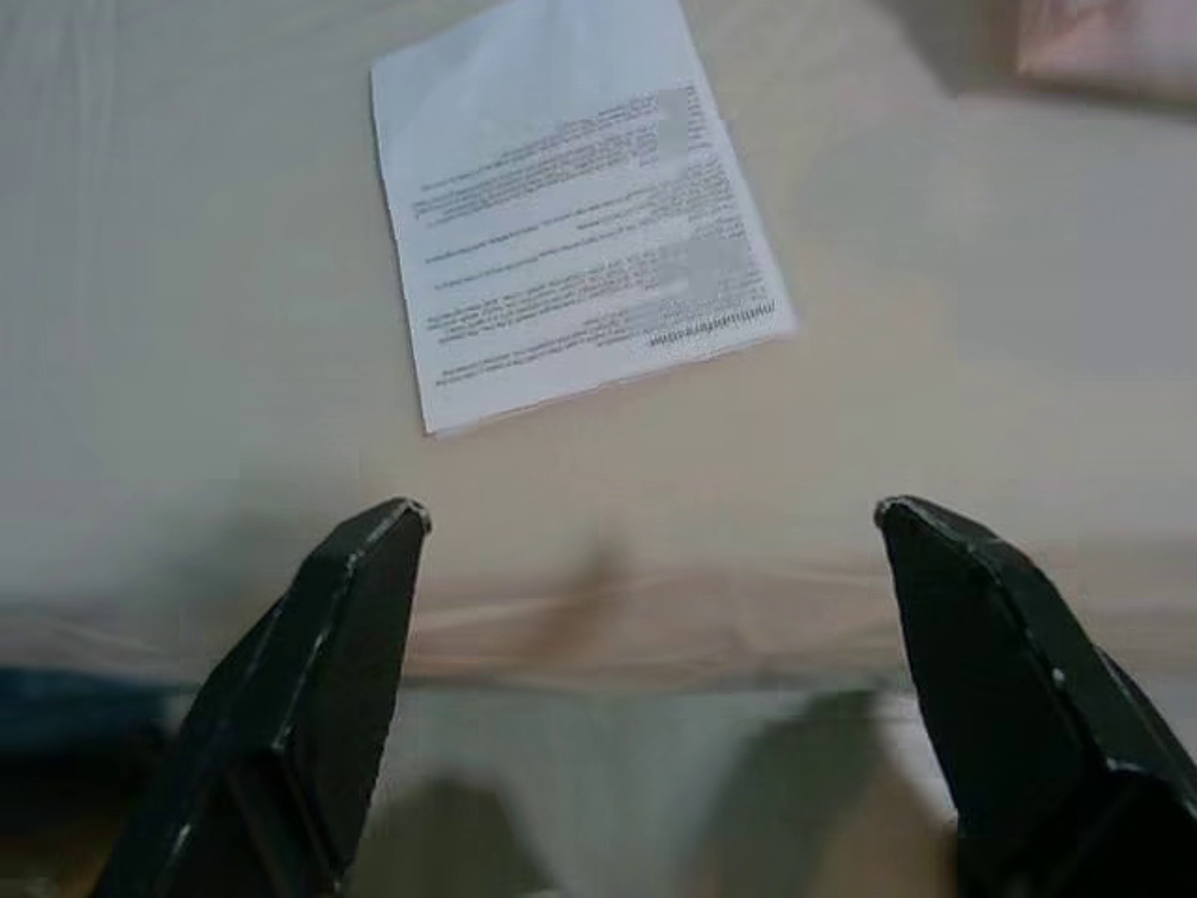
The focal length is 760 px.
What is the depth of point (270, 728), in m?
0.066
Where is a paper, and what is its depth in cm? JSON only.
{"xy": [580, 234], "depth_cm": 23.5}
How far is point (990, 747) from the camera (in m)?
0.079
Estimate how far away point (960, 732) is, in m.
0.085
